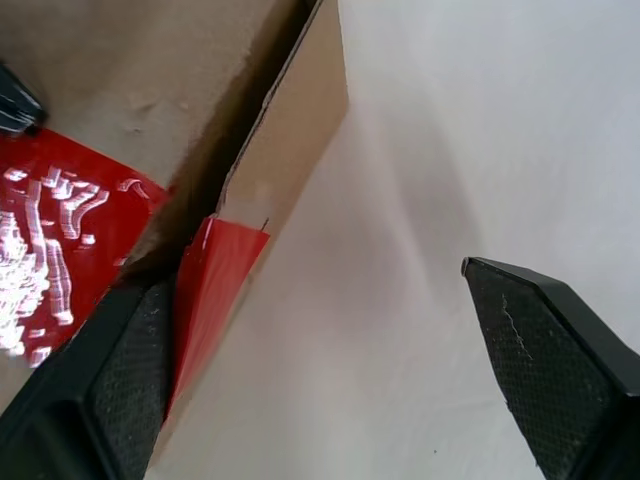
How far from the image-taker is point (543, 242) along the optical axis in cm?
12.7

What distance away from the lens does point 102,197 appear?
0.083m

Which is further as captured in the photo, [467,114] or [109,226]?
[467,114]

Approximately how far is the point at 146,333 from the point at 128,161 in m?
0.037

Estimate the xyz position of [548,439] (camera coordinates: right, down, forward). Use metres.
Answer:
(0.042, 0.036, 0.069)

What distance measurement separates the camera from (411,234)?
137mm

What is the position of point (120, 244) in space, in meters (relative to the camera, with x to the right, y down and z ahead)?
(-0.040, 0.001, 0.081)

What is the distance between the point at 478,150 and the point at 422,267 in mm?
45

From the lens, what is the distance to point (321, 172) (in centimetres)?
14.7

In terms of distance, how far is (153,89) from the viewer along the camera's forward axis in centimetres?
8.2

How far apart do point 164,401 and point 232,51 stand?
7.2cm

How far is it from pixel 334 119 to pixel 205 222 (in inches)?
2.78

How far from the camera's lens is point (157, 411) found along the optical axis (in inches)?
2.97

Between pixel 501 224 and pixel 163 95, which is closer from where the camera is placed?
pixel 163 95

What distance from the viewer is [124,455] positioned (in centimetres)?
6.5

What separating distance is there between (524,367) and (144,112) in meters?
0.093

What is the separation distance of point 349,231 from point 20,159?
0.097 m

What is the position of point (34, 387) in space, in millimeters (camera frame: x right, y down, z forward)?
(-41, 22, 57)

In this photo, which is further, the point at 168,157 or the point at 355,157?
the point at 355,157

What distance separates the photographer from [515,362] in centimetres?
7.9

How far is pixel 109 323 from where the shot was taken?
0.065 meters
